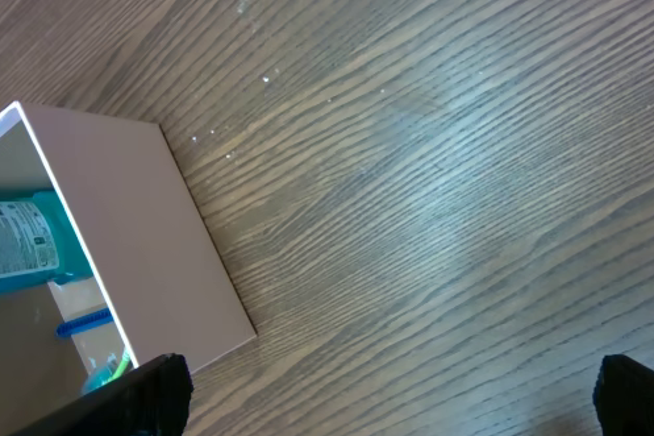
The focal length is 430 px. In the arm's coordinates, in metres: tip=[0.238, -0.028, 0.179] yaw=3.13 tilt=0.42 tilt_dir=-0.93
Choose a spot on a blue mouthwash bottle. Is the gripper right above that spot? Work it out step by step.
Blue mouthwash bottle: pixel (26, 254)
Where the gripper would land: (466, 249)
Error right in the image ≈ -0.306 m
Error up in the image ≈ -0.011 m
Image right, in the arm's axes = (cos(yaw), sin(yaw)) = (cos(3.13), sin(3.13)) = (-1.000, 0.012)
Image up, in the arm's axes = (-sin(yaw), cos(yaw)) = (-0.012, -1.000)
Move = error right × image right + error up × image up = -0.306 × (-1.000, 0.012) + (-0.011) × (-0.012, -1.000) = (0.306, 0.007) m
Goal = tip + move = (0.238, -0.028) + (0.306, 0.007) = (0.544, -0.021) m
Distance to move = √(0.306² + 0.007²) = 0.306 m
Lined up (within 0.02 m)? 0.306 ≥ 0.02, so no
